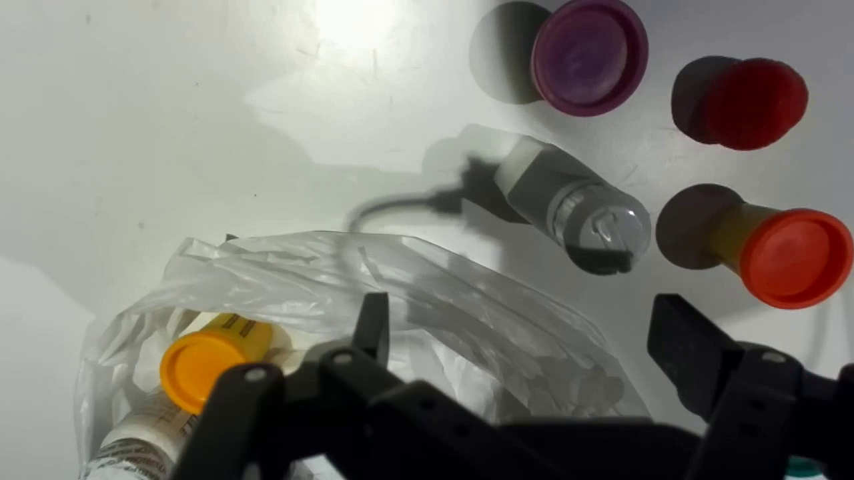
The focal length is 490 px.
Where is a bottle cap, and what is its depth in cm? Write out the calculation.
Location: (608, 223)
Edges: (557, 207), (644, 251)
Apparent span = √((644 − 557)² + (251 − 207)²) = 97 px
Physical span ≈ 3.6 cm
Distance from the camera = focal length × physical span ÷ apparent span = 490 × 3.6 ÷ 97 = 18.2 cm
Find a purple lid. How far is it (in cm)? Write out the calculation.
Location: (591, 57)
Edges: (530, 58), (647, 58)
Apparent span = 647 − 530 = 117 px
Physical span ≈ 5.1 cm
Distance from the camera = focal length × physical span ÷ apparent span = 490 × 5.1 ÷ 117 = 21.4 cm
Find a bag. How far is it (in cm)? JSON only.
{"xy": [280, 284], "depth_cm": 25.8}
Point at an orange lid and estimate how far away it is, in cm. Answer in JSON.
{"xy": [797, 259], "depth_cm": 24.6}
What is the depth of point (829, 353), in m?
0.31
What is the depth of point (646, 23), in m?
0.26
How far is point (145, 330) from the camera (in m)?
0.29
